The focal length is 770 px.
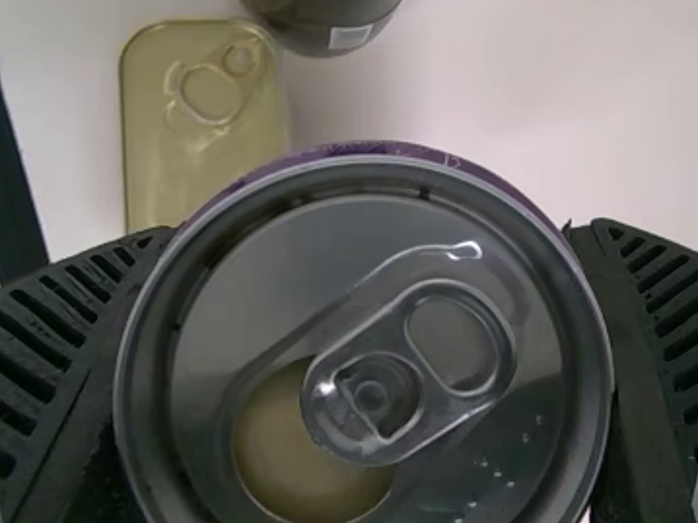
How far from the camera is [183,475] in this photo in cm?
8.8

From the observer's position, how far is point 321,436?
8.3cm

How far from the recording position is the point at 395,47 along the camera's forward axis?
316mm

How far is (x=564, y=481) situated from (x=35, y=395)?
5.9 centimetres

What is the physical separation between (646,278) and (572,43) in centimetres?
24.8

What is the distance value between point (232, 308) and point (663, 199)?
0.916 ft

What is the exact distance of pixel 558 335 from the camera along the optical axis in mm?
84

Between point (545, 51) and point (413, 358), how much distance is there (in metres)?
0.268

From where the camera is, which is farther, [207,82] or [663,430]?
[207,82]

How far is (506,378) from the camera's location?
8.2cm

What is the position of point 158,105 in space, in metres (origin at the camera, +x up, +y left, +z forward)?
(0.054, 0.065, 0.268)

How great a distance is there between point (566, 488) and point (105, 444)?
0.161ft

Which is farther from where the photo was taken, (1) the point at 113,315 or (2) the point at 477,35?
(2) the point at 477,35

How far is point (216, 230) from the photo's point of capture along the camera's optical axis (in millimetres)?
87

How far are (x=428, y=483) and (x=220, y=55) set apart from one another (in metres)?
0.212

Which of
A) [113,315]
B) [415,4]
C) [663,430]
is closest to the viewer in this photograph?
[663,430]

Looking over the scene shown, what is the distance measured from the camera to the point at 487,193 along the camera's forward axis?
0.083 meters

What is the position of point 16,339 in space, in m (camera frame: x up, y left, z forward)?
(-0.009, 0.038, 0.093)

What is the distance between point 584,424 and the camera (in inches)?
3.27

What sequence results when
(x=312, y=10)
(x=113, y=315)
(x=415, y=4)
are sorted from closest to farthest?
(x=113, y=315) < (x=312, y=10) < (x=415, y=4)

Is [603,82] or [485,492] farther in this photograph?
[603,82]

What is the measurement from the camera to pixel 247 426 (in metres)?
0.087

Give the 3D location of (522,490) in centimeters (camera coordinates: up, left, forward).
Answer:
(-2.5, -1.9, 8.5)
